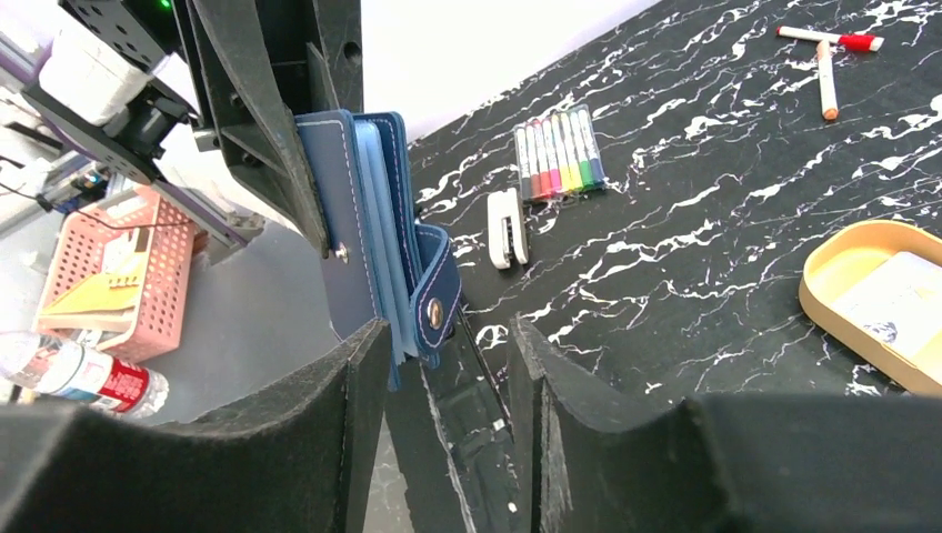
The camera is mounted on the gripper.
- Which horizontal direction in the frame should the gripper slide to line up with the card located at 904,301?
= right
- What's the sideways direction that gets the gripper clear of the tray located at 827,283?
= left
